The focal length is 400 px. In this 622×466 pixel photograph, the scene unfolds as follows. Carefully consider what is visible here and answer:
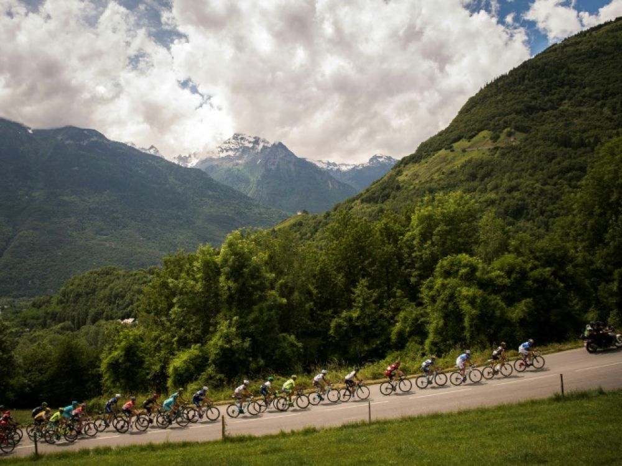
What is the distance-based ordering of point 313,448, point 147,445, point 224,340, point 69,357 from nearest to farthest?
point 313,448 → point 147,445 → point 224,340 → point 69,357

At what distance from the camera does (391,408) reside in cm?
1984

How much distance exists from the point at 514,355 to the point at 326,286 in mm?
16152

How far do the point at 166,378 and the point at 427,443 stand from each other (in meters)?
25.4

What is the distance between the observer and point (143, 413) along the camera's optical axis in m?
21.8

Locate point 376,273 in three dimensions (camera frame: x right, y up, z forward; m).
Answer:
(6.02, -3.74, 37.06)

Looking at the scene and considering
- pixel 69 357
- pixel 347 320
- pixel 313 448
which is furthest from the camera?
pixel 69 357

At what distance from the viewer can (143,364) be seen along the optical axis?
113ft

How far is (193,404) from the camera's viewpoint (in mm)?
23859

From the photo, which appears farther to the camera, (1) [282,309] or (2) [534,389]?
(1) [282,309]

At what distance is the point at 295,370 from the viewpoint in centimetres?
3012

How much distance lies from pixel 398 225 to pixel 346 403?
73.8ft

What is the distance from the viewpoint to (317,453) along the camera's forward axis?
13.6 metres

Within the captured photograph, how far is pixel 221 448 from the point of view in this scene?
15852 millimetres

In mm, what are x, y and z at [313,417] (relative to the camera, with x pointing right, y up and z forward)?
(139, -9166, 20000)

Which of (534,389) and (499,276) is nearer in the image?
(534,389)

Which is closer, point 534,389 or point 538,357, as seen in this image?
point 534,389

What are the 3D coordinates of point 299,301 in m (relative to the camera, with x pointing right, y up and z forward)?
(-0.99, -5.93, 34.81)

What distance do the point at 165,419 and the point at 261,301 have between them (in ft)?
40.0

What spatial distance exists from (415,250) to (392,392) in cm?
1723

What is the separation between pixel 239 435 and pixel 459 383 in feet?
41.4

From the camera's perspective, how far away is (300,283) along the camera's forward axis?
34969 mm

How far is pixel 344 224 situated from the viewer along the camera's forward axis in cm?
3922
